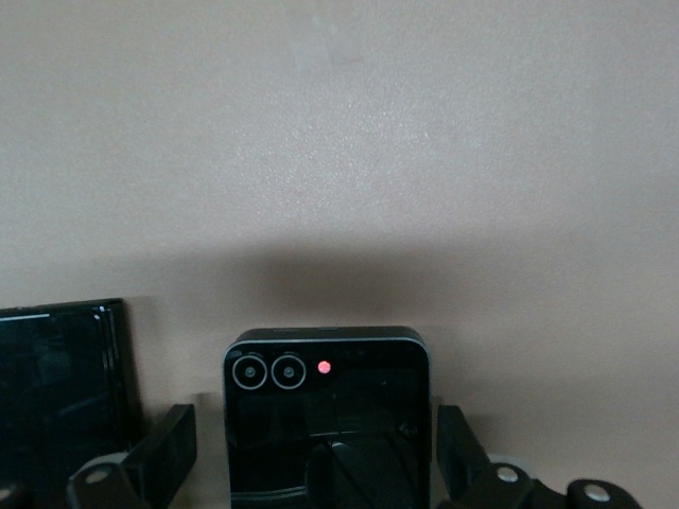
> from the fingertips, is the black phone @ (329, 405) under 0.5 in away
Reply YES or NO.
NO
